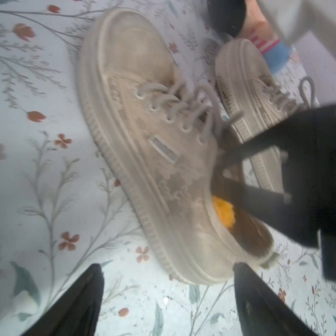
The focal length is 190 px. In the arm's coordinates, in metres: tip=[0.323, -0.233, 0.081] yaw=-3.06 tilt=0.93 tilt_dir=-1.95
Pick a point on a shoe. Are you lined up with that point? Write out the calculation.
Shoe: pixel (150, 116)
Going straight down, the gripper lands at: (128, 258)
Offset right in the picture ≈ -0.006 m (as if seen from straight overhead; perspective puts the point's pixel right of the landing spot)
Offset up in the picture ≈ 0.097 m
Picture right, in the arm's axes = (cos(yaw), sin(yaw)) = (cos(-3.06), sin(-3.06)) = (-0.997, -0.082)
Picture up, in the arm's axes = (-sin(yaw), cos(yaw)) = (0.082, -0.997)
Move = offset right · picture right + offset up · picture up = -0.006 · (-0.997, -0.082) + 0.097 · (0.082, -0.997) = (0.014, -0.096) m
Goal = tip + move = (0.323, -0.233) + (0.014, -0.096) = (0.337, -0.329) m
Length of the move = √(0.014² + (-0.096)²) = 0.097 m
Lined up (within 0.02 m)? 0.097 ≥ 0.02, so no
